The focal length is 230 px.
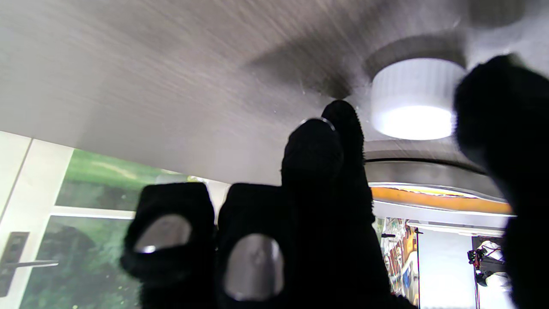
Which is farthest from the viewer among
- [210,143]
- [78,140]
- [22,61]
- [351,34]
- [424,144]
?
[78,140]

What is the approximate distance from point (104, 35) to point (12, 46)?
1.98 inches

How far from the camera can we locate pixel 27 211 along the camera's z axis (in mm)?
288

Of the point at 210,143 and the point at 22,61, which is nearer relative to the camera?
the point at 22,61

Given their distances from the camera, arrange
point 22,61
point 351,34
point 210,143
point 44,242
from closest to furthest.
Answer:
point 351,34 < point 22,61 < point 210,143 < point 44,242

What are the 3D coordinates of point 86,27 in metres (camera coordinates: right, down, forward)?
(-0.066, -0.043, 0.079)

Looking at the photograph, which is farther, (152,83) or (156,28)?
(152,83)

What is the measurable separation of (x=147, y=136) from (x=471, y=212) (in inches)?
14.11

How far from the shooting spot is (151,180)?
1.311 ft

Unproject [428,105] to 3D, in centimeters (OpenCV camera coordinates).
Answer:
(4.7, -1.5, 7.3)

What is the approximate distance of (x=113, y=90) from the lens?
0.12 metres

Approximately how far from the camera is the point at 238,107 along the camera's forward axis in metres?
0.12

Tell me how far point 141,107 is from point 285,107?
0.09m

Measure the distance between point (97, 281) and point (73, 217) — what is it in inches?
4.03

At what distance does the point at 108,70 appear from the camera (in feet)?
0.34

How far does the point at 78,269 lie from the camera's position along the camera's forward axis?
326mm

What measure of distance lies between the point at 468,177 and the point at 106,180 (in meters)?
0.44

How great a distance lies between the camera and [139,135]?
20.9cm

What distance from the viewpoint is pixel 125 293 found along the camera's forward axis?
1.199ft

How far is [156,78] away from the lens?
107 millimetres

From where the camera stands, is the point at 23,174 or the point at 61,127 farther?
the point at 23,174

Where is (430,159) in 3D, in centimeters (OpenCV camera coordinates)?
(11.0, 0.5, 17.1)

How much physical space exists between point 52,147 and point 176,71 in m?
0.33
